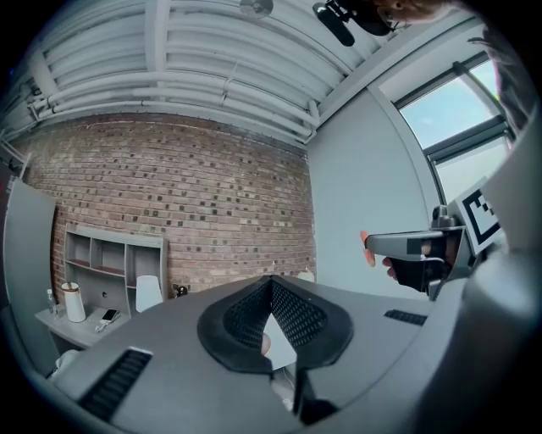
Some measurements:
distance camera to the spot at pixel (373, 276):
808 mm
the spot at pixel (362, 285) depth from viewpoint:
868 mm
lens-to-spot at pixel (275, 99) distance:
900 mm
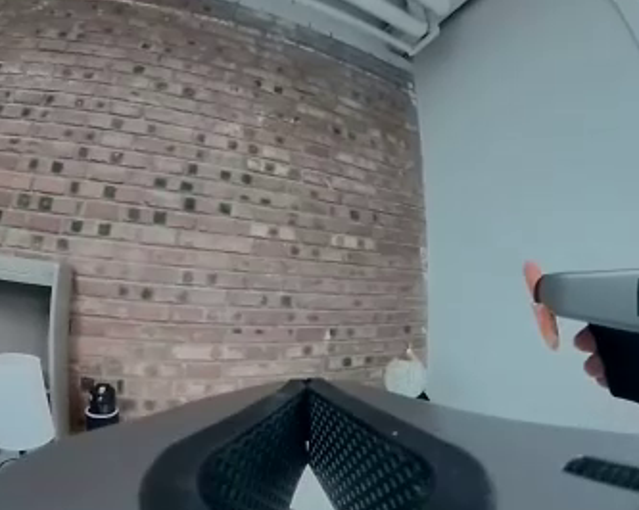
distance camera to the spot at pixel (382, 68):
1362 mm
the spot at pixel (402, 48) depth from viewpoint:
1240 mm
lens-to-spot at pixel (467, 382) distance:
1108 mm
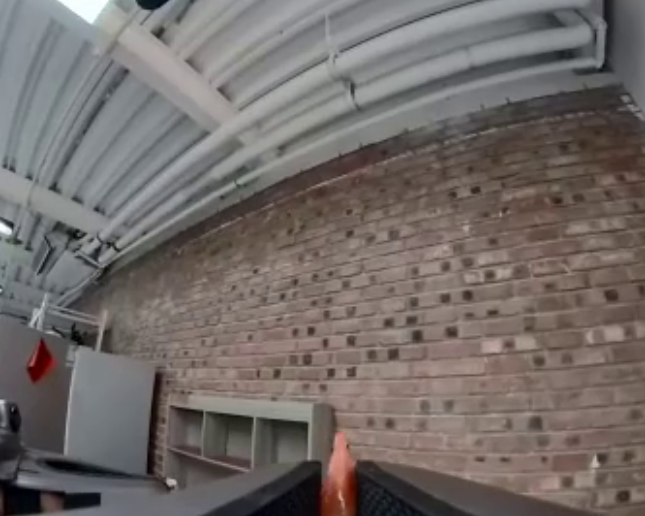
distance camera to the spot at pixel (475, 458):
652 mm
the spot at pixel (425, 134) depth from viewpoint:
1284 mm
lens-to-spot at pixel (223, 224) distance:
1846 mm
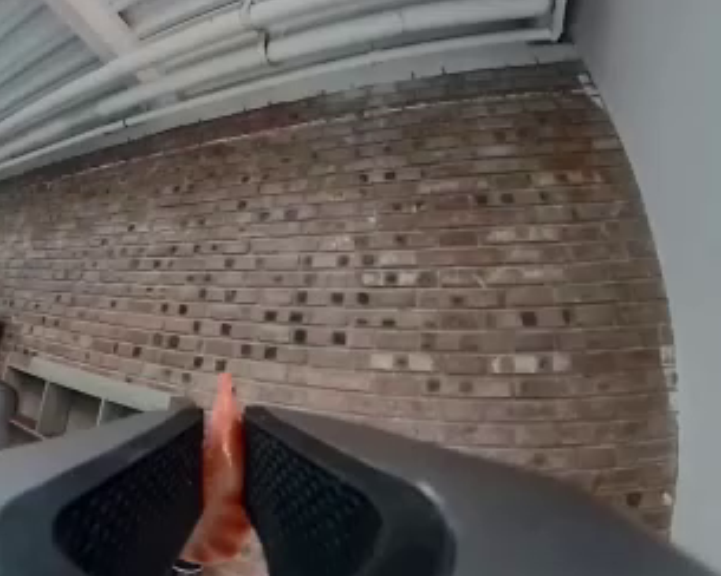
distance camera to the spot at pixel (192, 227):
1226 mm
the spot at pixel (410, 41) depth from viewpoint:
1134 mm
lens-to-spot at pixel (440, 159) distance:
1174 mm
